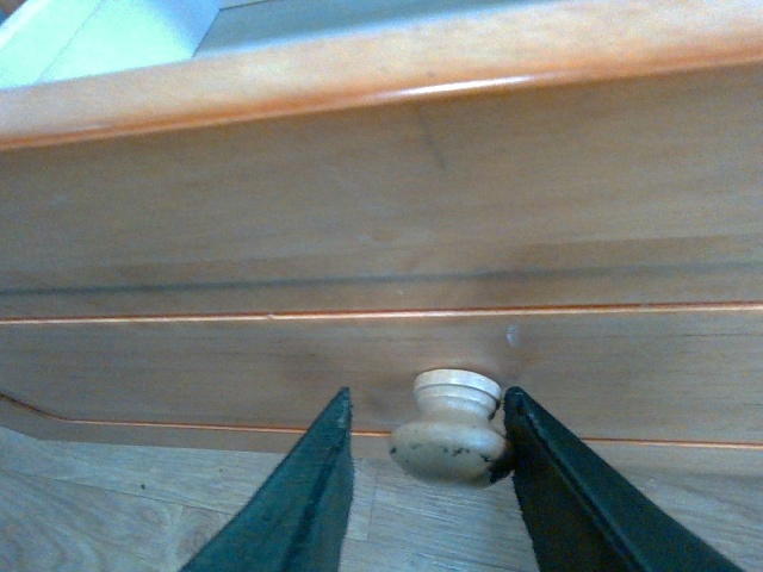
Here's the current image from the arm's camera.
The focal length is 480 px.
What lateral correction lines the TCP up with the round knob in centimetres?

right by 0.5 cm

